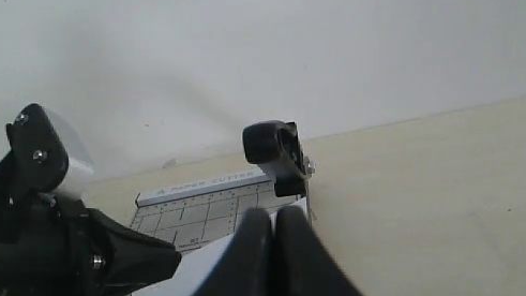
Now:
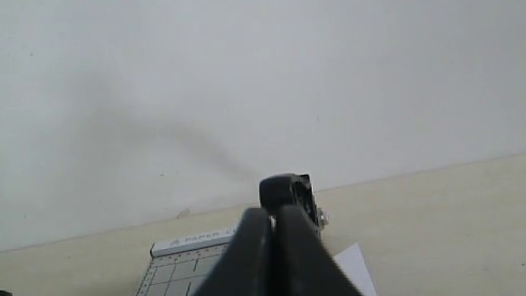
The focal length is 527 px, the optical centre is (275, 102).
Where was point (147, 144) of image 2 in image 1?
[129, 93]
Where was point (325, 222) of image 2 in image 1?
[312, 171]
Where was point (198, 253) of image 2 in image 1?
[184, 202]
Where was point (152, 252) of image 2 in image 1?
[138, 202]
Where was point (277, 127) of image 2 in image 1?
[264, 75]
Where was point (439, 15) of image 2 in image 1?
out of view
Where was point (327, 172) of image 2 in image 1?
[313, 119]
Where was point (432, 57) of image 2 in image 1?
[422, 2]
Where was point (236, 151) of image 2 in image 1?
[221, 100]
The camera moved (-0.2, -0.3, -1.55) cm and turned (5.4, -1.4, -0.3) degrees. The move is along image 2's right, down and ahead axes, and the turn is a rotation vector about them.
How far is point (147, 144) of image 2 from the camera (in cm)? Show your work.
Same point in image 1: (129, 93)
Lens distortion: small
Without the rotation = (129, 93) rotated by (-5.4, 1.4, 0.3) degrees = (142, 142)
Parallax in x = 142 − 147 = -5 px, too small to triangulate
Estimated depth ≈ 71.7 cm
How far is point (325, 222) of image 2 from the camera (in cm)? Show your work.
Same point in image 1: (312, 171)
Lens distortion: small
Without the rotation = (312, 171) rotated by (-5.4, 1.4, 0.3) degrees = (325, 223)
Parallax in y = 223 − 222 = 1 px, too small to triangulate
Estimated depth ≈ 61.4 cm
